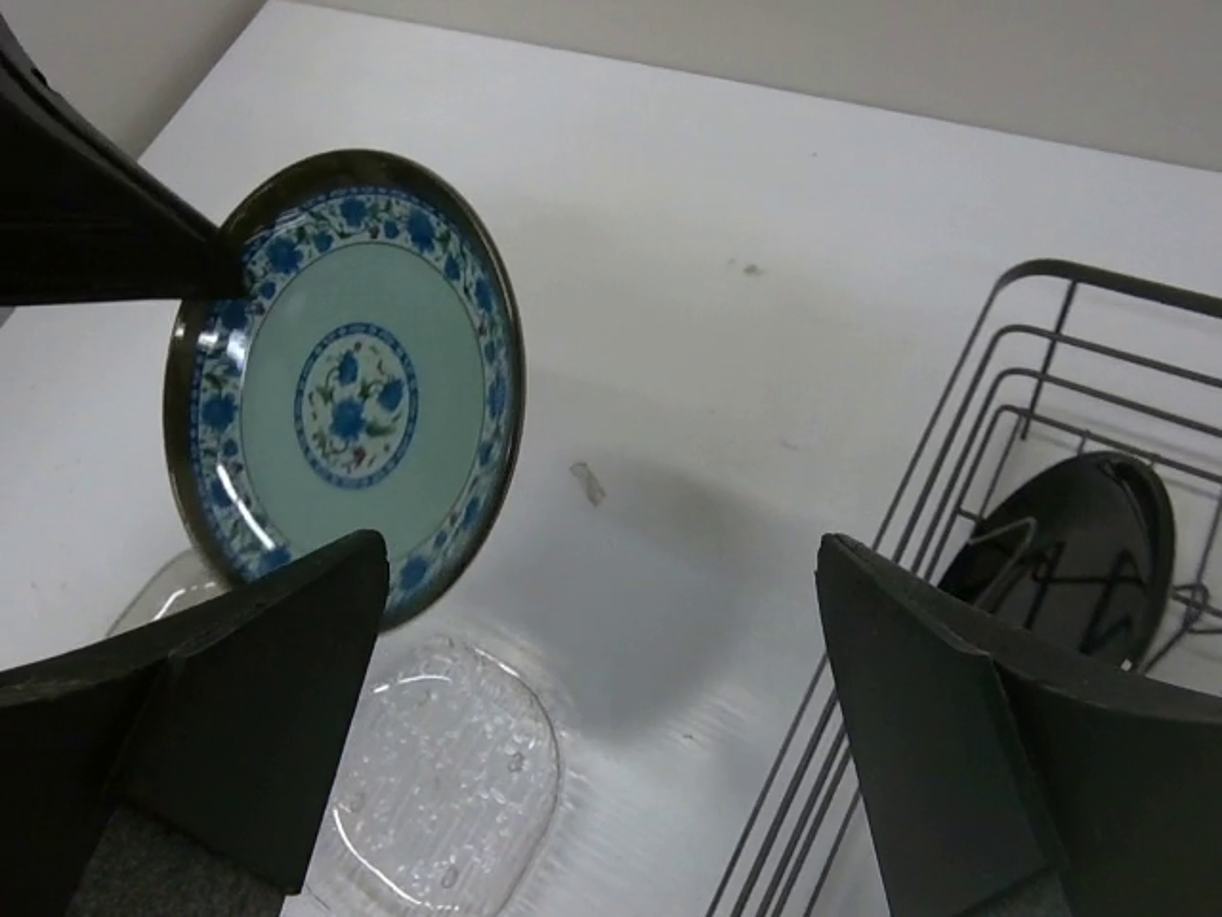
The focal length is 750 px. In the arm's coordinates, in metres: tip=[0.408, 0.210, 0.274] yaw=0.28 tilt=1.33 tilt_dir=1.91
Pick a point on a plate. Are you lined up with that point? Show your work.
Plate: pixel (340, 400)
Spot straight below the gripper: (741, 707)
Offset right in the picture ≈ -0.104 m
Offset up in the picture ≈ 0.075 m
Picture right, in the arm's axes = (cos(yaw), sin(yaw)) = (cos(0.28), sin(0.28)) = (0.961, 0.276)
Picture up, in the arm's axes = (-sin(yaw), cos(yaw)) = (-0.276, 0.961)
Move = offset right * picture right + offset up * picture up = -0.104 * (0.961, 0.276) + 0.075 * (-0.276, 0.961) = (-0.121, 0.043) m
Goal = tip + move = (0.408, 0.210) + (-0.121, 0.043) = (0.287, 0.253) m
Distance to move = sqrt((-0.121)^2 + 0.043^2) = 0.128 m
Lined up (within 0.02 m)? 0.128 >= 0.02, so no
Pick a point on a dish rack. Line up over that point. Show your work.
Dish rack: pixel (1100, 367)
Spot straight below the gripper: (741, 707)
Offset right in the picture ≈ 0.200 m
Offset up in the picture ≈ 0.165 m
Picture right, in the arm's axes = (cos(yaw), sin(yaw)) = (cos(0.28), sin(0.28)) = (0.961, 0.276)
Picture up, in the arm's axes = (-sin(yaw), cos(yaw)) = (-0.276, 0.961)
Move = offset right * picture right + offset up * picture up = 0.200 * (0.961, 0.276) + 0.165 * (-0.276, 0.961) = (0.147, 0.214) m
Goal = tip + move = (0.408, 0.210) + (0.147, 0.214) = (0.555, 0.424) m
Distance to move = sqrt(0.147^2 + 0.214^2) = 0.260 m
Already lined up (within 0.02 m)? 0.260 >= 0.02, so no
